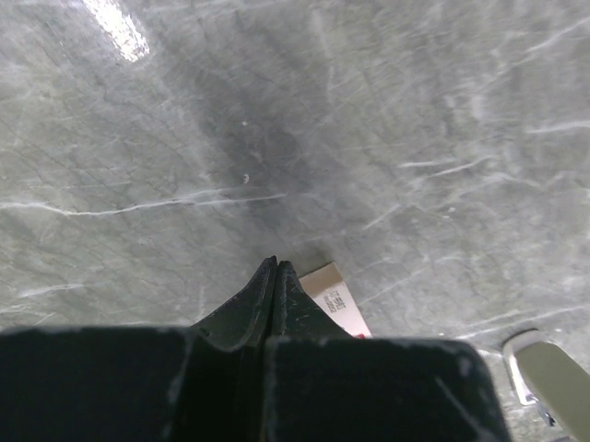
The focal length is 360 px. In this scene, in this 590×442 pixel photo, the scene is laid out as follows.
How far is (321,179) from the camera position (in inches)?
5.77

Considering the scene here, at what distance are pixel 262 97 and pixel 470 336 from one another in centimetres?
20.8

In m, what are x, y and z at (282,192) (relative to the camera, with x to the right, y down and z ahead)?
(-0.005, -0.012, 0.148)

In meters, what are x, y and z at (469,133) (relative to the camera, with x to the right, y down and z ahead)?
(0.071, -0.036, 0.145)

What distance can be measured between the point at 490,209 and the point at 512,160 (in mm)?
26

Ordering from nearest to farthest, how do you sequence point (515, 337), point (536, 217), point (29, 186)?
point (29, 186) → point (536, 217) → point (515, 337)

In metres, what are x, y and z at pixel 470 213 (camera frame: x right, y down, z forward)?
(0.084, -0.005, 0.172)

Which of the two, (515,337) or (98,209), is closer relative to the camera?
(98,209)

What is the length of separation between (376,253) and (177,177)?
9.9 centimetres

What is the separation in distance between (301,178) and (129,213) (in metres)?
0.069

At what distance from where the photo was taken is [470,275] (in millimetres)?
200

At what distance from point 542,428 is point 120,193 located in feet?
1.492

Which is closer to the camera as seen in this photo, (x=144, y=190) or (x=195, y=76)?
(x=195, y=76)

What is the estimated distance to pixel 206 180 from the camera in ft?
0.455

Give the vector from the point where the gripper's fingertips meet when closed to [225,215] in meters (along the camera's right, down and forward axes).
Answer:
(-0.022, -0.021, 0.001)

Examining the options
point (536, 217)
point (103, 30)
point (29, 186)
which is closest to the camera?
point (103, 30)

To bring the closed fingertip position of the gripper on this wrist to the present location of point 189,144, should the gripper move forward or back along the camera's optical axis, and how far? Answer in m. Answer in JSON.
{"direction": "back", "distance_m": 0.020}

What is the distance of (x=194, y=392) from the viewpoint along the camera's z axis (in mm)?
38

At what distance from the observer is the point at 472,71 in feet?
0.427

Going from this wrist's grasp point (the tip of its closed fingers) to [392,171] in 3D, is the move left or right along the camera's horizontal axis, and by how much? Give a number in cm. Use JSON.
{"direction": "right", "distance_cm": 4.7}

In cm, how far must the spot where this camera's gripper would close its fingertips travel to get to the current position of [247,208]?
2.7

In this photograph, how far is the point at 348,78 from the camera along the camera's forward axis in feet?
0.408

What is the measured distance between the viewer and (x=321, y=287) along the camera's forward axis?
0.551 ft

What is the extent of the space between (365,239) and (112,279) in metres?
0.116

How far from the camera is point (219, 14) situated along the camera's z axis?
0.107 m

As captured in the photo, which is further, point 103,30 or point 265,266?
point 265,266

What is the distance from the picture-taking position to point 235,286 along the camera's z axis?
175 millimetres
